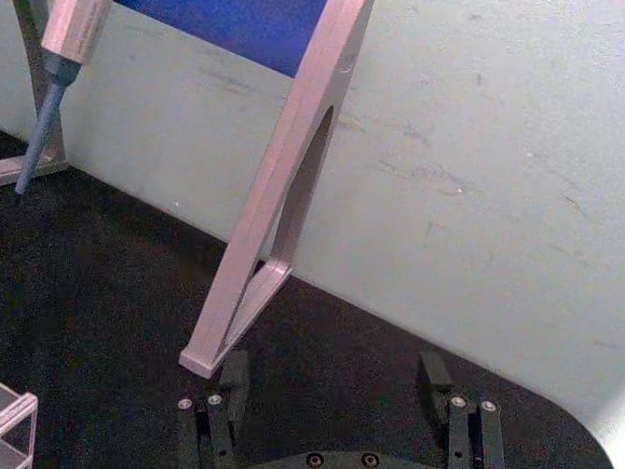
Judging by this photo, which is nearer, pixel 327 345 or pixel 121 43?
pixel 327 345

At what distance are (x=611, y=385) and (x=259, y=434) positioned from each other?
1.131 ft

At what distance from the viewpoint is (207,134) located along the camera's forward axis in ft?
1.409

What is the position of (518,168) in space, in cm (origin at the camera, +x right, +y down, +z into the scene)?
(17.6, -5.7, 35.9)

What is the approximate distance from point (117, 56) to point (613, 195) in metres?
0.477

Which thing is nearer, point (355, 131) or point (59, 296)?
point (59, 296)

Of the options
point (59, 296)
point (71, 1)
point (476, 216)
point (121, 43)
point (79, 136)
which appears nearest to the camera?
point (71, 1)

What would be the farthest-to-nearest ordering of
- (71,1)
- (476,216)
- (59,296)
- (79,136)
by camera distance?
1. (79,136)
2. (476,216)
3. (59,296)
4. (71,1)

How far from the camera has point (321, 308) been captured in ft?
1.364

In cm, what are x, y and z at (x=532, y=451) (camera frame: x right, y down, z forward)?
(18.3, 18.0, 35.1)

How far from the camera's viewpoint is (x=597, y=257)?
0.367 meters

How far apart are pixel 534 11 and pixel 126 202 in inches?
16.41

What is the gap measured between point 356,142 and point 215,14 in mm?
169

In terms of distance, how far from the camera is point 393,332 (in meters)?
0.423

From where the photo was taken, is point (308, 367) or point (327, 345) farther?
point (327, 345)

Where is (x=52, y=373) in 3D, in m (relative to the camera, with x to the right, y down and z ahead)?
(-0.161, 0.086, 0.261)

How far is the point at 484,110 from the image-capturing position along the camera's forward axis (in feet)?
1.153

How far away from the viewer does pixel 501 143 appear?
1.169ft

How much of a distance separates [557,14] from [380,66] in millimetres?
136

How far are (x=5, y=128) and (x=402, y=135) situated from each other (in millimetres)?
463

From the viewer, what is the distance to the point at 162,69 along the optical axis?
1.371 feet

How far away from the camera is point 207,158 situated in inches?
17.28

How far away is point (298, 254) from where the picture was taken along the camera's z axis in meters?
0.445
